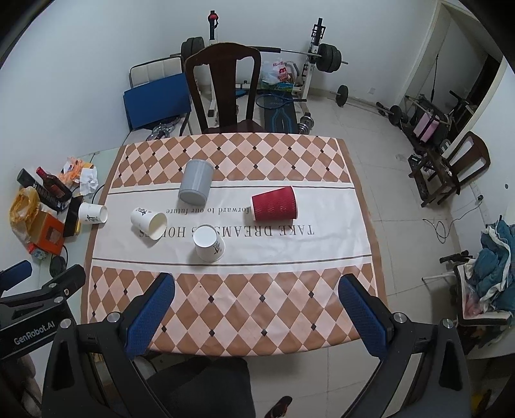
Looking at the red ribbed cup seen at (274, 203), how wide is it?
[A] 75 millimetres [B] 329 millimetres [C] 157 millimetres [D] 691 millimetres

[A] 75 millimetres

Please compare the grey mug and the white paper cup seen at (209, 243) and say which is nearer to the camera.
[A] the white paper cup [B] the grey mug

[A] the white paper cup

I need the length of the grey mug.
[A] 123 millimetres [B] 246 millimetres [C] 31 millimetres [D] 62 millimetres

[A] 123 millimetres

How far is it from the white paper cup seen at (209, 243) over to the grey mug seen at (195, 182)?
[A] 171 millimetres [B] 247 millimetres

[A] 171 millimetres

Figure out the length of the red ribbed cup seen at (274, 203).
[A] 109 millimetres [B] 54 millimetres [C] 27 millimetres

[A] 109 millimetres

